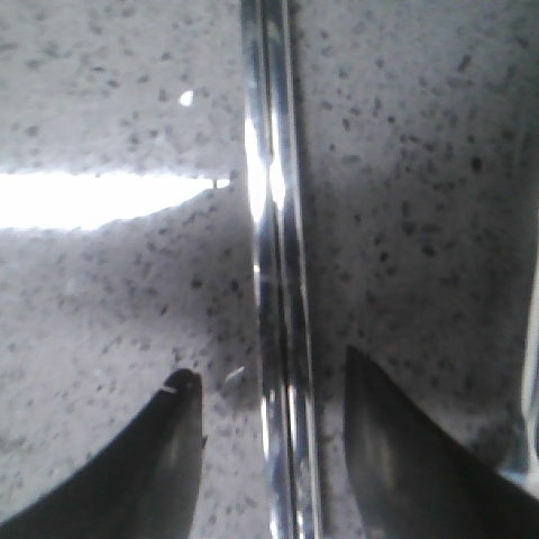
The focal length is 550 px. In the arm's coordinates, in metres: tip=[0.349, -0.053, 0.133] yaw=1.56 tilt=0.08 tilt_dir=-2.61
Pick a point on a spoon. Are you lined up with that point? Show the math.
Spoon: at (522, 468)
Where the gripper would land: (282, 363)
Gap right in the picture ≈ 0.059 m
Gap up in the picture ≈ -0.029 m
Picture right, in the arm's axes = (cos(yaw), sin(yaw)) = (cos(1.56), sin(1.56)) = (0.011, 1.000)
Picture up, in the arm's axes = (-sin(yaw), cos(yaw)) = (-1.000, 0.011)
Move = gap right × picture right + gap up × picture up = 0.059 × (0.011, 1.000) + (-0.029) × (-1.000, 0.011) = (0.030, 0.059) m
Goal = tip + move = (0.349, -0.053) + (0.030, 0.059) = (0.379, 0.006) m
Length of the move = √(0.030² + 0.059²) = 0.066 m
Lined up (within 0.02 m)? 0.066 ≥ 0.02, so no
